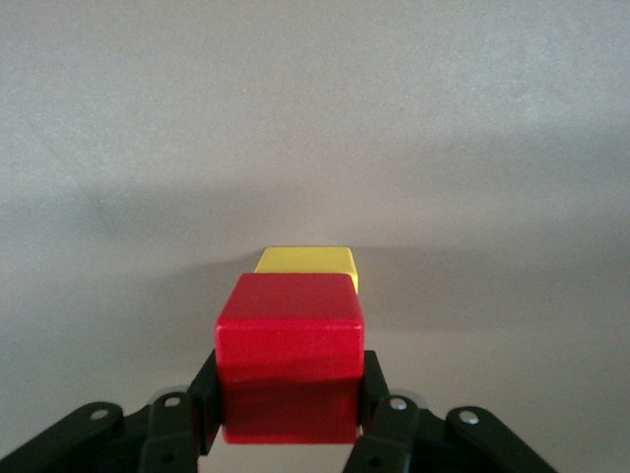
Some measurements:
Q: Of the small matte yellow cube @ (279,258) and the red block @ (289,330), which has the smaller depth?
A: the red block
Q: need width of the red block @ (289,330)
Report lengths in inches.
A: 2.0in
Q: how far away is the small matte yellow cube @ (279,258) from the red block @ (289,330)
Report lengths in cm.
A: 7.7cm
